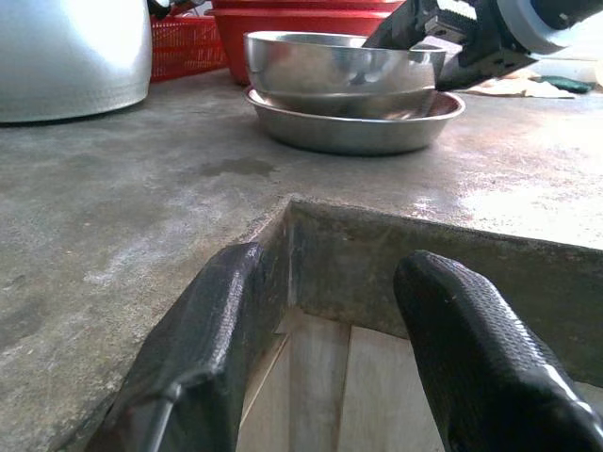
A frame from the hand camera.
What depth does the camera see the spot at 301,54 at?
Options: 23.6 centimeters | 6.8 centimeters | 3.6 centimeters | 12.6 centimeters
23.6 centimeters

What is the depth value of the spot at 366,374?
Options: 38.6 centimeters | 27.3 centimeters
27.3 centimeters

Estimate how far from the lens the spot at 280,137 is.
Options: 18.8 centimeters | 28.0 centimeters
28.0 centimeters

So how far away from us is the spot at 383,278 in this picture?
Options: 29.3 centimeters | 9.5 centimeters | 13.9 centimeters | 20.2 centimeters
20.2 centimeters

